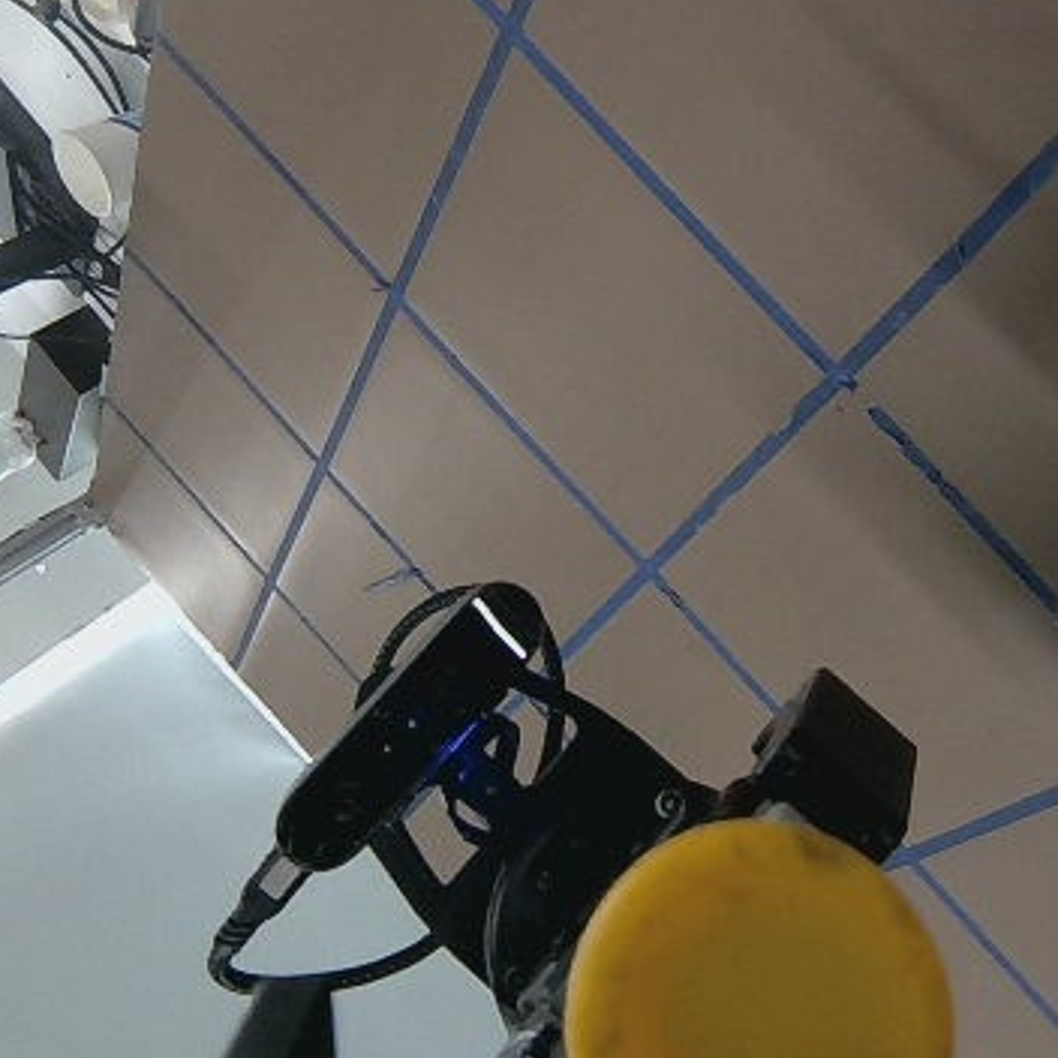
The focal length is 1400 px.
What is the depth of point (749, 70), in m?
0.616
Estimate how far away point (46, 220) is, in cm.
130.0
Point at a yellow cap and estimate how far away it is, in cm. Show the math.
Pixel: (758, 990)
Edges: (566, 1026), (951, 1026)
Size in the image = 951 − 566 = 385 px
Physical size ≈ 4.9 cm
Depth = focal length × physical size / size in the image = 1400 × 4.9 / 385 = 17.8 cm
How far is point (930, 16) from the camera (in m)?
0.546
